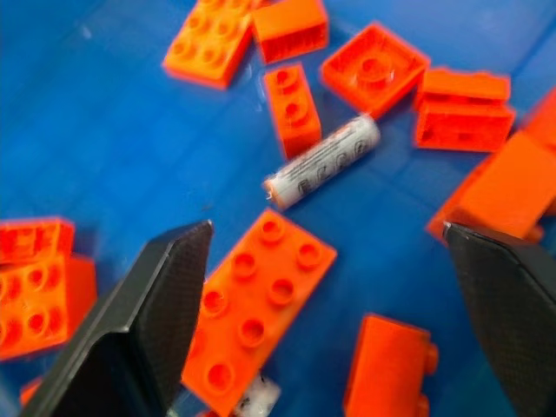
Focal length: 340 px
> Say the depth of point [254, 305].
The depth is 11.4cm.
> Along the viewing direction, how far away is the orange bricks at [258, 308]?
The depth is 11.3cm.
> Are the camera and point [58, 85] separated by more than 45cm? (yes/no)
No
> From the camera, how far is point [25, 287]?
About 12.5cm.
